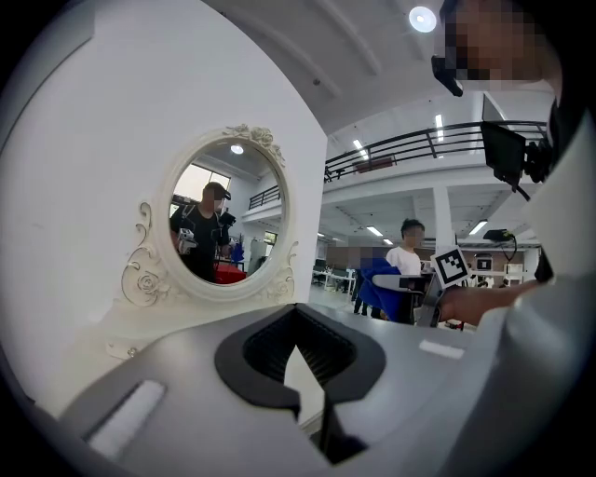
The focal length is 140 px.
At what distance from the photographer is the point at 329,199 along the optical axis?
3.129 m

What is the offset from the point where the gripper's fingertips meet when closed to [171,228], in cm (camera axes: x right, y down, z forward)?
(-37.9, -7.5, 23.9)

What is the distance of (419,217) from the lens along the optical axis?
9.362 feet

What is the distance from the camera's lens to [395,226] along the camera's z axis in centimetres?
408.1

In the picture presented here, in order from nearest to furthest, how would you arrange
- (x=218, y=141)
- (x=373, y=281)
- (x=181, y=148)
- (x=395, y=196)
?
1. (x=373, y=281)
2. (x=181, y=148)
3. (x=218, y=141)
4. (x=395, y=196)

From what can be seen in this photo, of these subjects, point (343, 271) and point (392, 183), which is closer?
point (392, 183)

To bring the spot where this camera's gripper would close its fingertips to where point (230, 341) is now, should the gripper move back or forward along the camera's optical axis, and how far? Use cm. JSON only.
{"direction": "back", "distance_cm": 5.5}

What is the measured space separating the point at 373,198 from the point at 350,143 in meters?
2.809

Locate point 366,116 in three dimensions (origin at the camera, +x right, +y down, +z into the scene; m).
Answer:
(1.964, -3.235, 2.897)

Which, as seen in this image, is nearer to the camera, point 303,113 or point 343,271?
point 303,113

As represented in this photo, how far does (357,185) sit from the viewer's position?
2612 mm

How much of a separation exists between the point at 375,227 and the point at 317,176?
177.77 inches

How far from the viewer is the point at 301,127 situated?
2.453 ft

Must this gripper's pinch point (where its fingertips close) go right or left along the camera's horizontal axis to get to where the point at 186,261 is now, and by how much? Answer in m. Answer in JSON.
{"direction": "left", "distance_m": 0.350}

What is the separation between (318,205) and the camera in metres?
0.855

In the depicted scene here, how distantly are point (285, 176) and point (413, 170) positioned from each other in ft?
7.854

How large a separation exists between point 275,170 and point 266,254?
1.302 feet

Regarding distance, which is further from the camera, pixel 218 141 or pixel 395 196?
pixel 395 196

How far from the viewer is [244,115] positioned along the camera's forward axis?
19.33 inches

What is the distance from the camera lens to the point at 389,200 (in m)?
2.710

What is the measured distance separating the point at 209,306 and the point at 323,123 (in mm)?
4897

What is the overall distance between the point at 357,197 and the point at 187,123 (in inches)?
110.83

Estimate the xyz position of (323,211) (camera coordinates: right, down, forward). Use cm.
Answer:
(82.7, -69.8, 387.2)

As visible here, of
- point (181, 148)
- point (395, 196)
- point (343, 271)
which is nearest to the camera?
point (181, 148)

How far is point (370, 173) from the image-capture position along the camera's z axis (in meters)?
2.368

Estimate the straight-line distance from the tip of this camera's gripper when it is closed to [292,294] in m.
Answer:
0.595

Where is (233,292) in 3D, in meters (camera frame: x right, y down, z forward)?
(-0.218, 0.202, 0.463)
